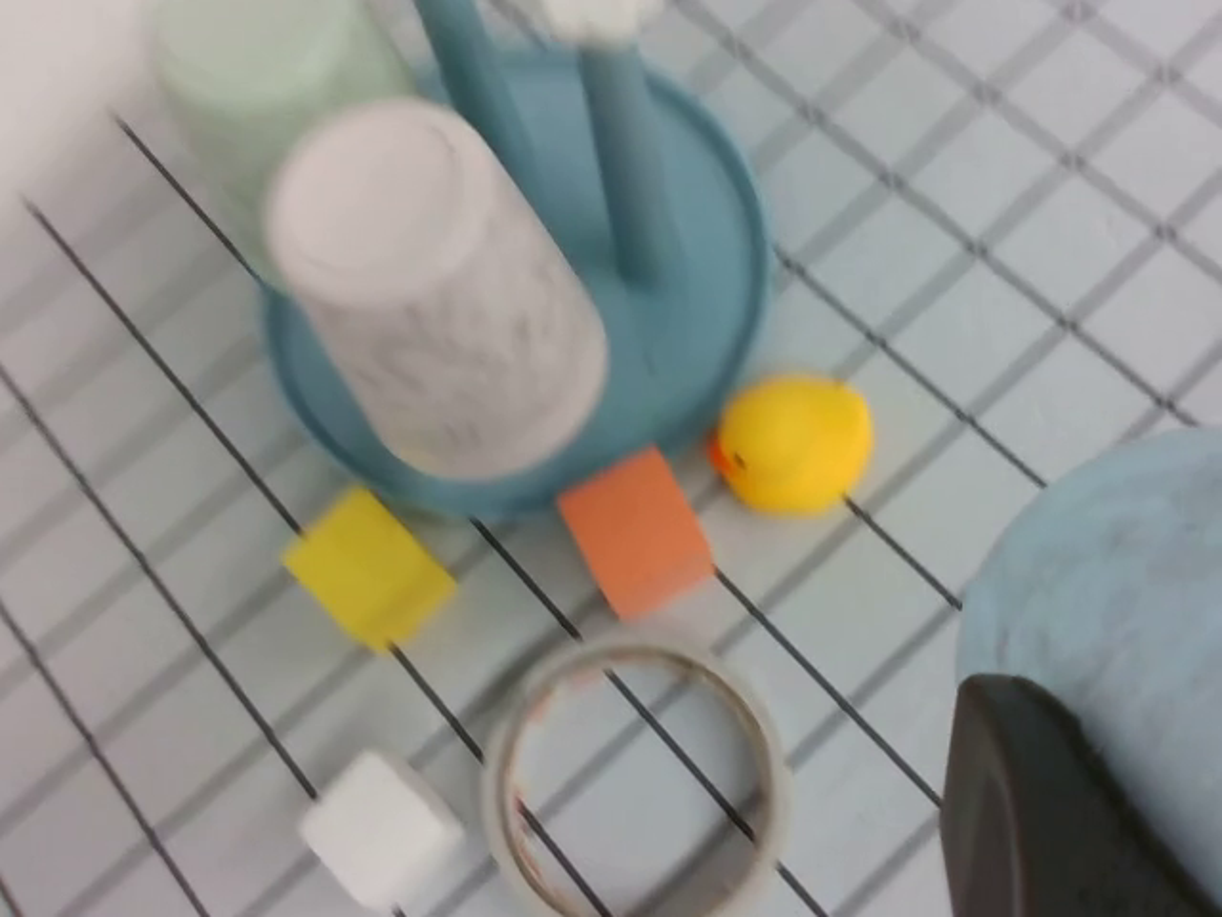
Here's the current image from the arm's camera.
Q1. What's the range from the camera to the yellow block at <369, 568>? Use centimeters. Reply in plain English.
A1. It's about 37.9 cm away.

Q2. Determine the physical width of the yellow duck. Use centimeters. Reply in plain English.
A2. Around 5.1 cm across.

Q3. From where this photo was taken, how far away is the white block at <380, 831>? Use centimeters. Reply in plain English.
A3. Around 35.3 cm.

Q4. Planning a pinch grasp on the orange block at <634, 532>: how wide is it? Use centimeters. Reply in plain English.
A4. 3.7 cm wide.

